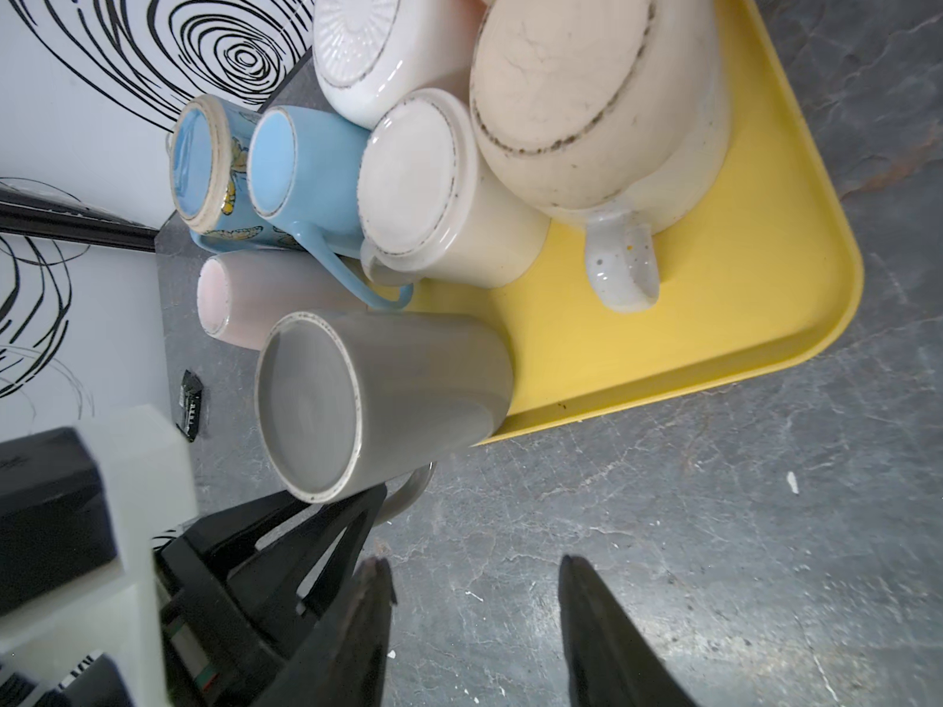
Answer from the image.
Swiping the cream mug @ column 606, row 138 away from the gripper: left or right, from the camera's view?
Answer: right
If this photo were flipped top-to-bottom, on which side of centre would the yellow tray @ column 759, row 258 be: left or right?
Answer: right
